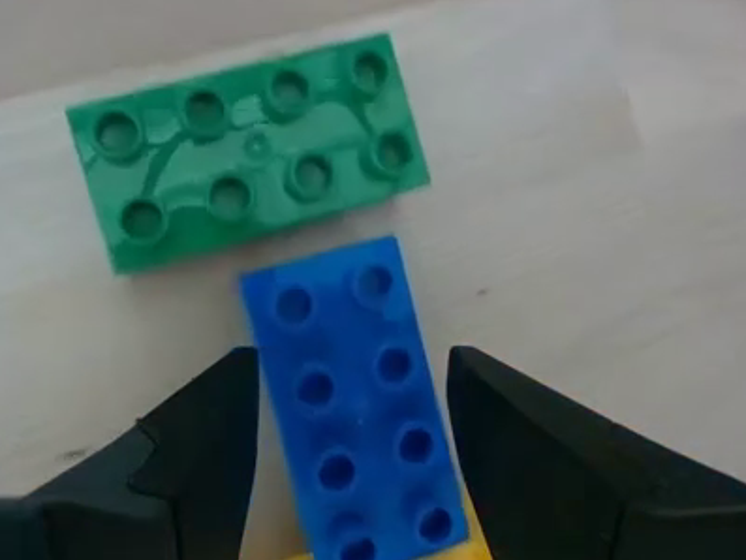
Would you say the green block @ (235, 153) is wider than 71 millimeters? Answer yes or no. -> no
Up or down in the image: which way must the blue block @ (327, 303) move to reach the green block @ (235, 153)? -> up
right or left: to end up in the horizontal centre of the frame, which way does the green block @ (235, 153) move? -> right
